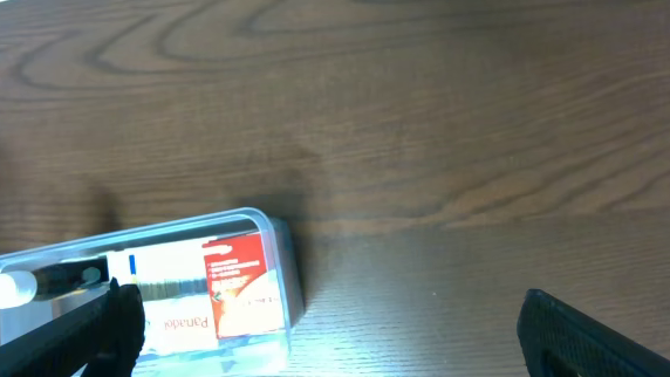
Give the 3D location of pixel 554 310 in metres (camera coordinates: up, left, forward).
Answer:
(-0.027, -0.048, 0.083)

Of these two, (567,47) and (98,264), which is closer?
(567,47)

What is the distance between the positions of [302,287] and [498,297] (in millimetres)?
191

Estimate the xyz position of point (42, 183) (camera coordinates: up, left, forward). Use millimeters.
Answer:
(7, 359, 458)

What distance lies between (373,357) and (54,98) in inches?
19.06

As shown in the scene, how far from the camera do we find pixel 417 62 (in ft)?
1.268

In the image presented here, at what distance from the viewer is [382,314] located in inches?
14.96

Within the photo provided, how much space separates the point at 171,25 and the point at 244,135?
0.541ft

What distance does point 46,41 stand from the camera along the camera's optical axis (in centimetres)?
46.9

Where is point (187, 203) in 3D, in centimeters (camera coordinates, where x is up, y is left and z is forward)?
(-1.6, 16.4, 42.3)

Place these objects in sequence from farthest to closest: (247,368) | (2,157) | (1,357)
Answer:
(2,157) → (247,368) → (1,357)

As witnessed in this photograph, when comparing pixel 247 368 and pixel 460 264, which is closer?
pixel 247 368

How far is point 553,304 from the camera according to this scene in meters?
0.085

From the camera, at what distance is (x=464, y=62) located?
1.241 feet

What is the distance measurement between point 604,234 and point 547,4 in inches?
8.94

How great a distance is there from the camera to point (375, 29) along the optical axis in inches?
15.58

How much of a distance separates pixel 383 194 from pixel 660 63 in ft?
0.920

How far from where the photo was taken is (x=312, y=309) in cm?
39.3

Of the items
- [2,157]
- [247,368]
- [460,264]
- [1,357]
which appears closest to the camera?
[1,357]

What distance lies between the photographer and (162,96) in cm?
43.6

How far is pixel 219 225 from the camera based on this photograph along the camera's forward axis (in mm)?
400

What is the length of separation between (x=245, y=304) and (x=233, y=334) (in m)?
0.030

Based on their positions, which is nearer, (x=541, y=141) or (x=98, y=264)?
(x=541, y=141)
